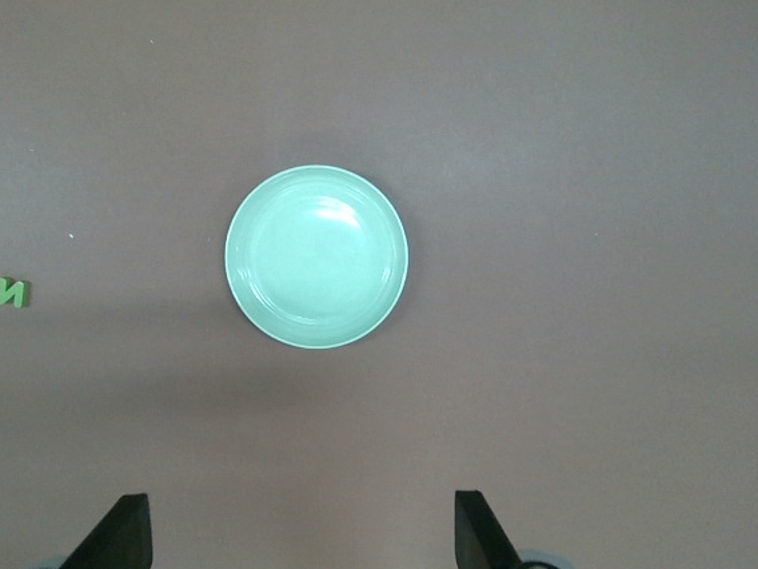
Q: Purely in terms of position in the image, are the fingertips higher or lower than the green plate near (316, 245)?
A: Lower.
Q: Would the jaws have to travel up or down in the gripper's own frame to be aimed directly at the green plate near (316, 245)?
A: Up.
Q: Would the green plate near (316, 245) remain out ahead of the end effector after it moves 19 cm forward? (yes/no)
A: Yes.
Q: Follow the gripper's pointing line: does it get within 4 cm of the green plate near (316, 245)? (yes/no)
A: No.
